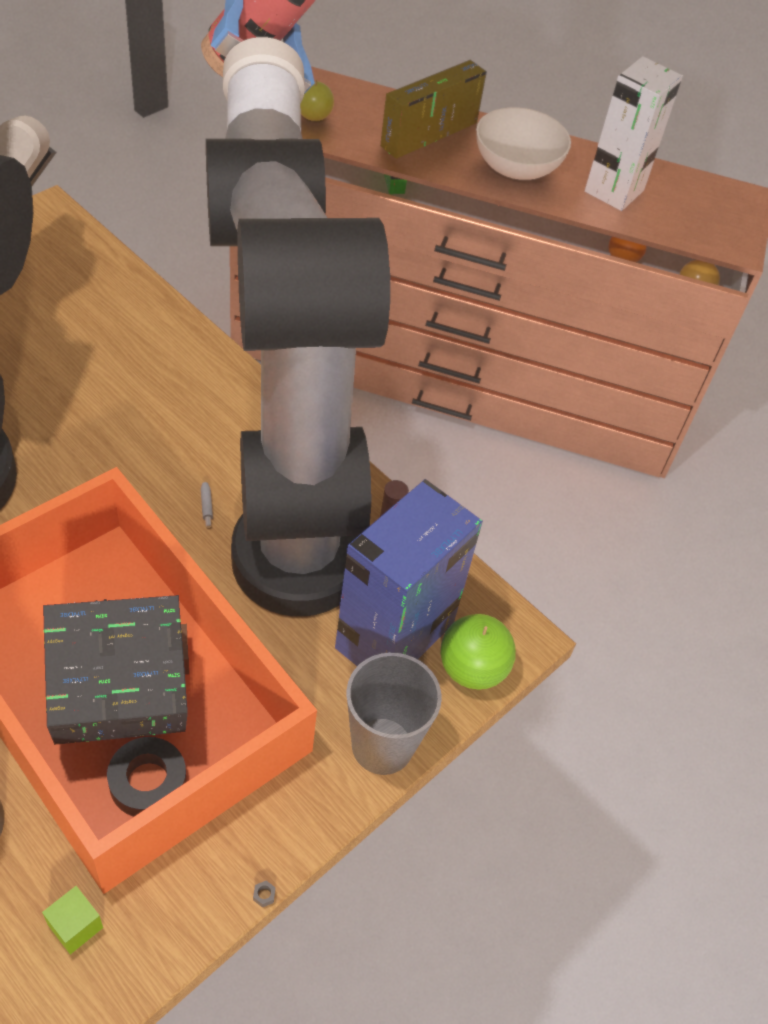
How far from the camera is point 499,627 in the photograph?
990 millimetres

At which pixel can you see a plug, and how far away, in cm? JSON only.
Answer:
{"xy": [206, 504], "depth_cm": 109.6}

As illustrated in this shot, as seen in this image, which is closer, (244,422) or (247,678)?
(247,678)

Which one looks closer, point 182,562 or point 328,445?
point 328,445

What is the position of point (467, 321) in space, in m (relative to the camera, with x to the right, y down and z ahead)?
(0.146, -0.333, 2.001)

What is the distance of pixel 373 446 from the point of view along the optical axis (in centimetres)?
214.6

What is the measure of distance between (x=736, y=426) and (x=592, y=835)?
0.936 m

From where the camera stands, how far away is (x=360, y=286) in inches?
31.78

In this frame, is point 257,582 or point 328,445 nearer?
point 328,445

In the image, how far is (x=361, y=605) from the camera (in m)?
0.943

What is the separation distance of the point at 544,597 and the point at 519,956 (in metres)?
0.610

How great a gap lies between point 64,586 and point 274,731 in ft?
0.884

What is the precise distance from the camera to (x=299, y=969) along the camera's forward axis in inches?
61.77

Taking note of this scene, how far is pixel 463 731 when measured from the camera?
0.990 m

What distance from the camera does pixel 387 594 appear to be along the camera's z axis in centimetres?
90.2

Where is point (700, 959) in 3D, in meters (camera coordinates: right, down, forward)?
(0.451, 0.638, 1.632)

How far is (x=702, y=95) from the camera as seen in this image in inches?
117.10

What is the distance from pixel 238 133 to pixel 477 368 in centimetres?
107.1
